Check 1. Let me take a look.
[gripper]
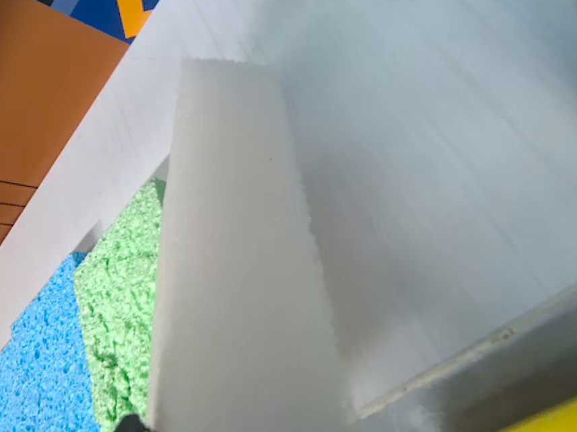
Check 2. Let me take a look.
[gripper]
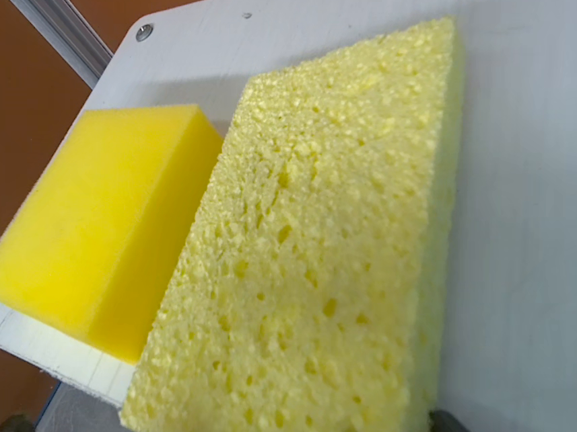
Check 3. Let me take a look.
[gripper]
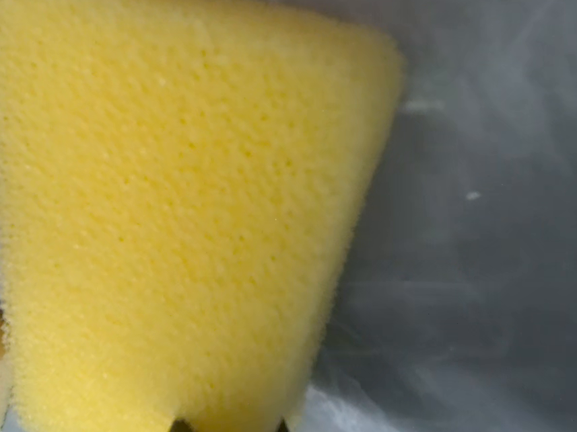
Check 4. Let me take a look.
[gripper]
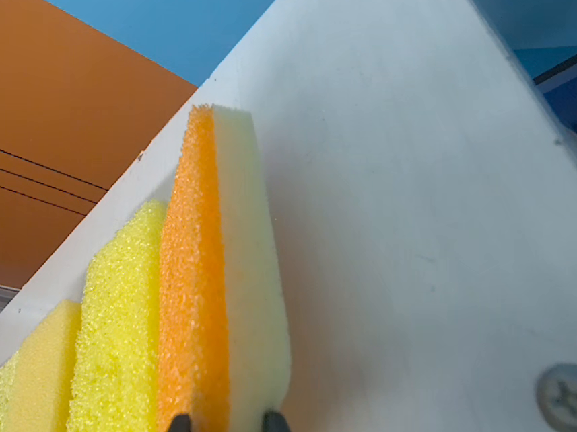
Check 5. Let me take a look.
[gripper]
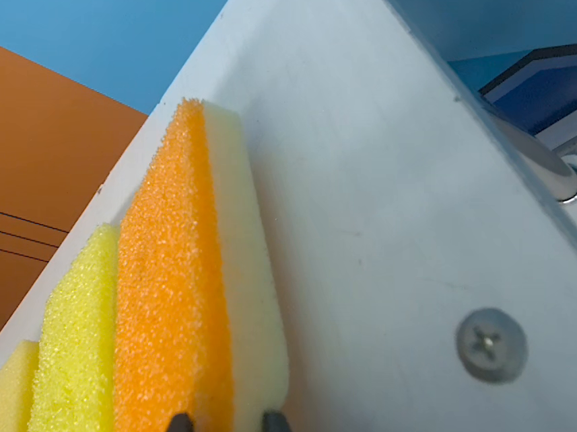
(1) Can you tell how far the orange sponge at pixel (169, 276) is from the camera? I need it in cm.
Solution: ~12.1 centimetres
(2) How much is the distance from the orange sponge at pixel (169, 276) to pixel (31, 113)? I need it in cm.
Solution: ~31.4 centimetres
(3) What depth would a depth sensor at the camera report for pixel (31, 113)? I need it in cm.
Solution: ~35.4 centimetres
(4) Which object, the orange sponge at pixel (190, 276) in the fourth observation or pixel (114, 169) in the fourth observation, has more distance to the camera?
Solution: pixel (114, 169) in the fourth observation
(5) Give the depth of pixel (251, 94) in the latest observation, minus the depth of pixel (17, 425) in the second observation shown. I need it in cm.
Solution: 8.4 centimetres
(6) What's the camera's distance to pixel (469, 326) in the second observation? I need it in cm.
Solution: ~11.7 centimetres
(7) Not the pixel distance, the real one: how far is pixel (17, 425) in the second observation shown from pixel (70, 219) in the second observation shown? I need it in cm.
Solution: ~8.6 centimetres
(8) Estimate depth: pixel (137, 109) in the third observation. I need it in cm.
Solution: ~7.1 centimetres
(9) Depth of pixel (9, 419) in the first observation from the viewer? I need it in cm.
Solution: ~23.8 centimetres
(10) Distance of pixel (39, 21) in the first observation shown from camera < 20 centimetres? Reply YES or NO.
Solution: NO
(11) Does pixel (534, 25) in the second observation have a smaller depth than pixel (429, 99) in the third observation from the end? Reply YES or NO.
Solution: NO
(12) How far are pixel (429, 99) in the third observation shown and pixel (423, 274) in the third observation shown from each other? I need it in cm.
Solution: ~3.1 centimetres
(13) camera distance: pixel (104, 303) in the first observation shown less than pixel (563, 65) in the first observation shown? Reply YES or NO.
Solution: NO
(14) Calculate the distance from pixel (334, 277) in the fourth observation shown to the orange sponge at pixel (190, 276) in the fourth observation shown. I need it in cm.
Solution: ~4.8 centimetres
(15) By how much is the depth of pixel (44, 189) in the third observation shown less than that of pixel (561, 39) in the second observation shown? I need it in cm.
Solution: 6.2 centimetres
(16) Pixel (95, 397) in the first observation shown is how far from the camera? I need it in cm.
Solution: ~18.1 centimetres
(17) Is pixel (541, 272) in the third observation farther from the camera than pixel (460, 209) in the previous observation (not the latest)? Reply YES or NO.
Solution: NO
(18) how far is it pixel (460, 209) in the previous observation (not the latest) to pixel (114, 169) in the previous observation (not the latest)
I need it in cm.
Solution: ~43.9 centimetres
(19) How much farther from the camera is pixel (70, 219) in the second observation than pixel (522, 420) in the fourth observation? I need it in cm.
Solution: 6.0 centimetres
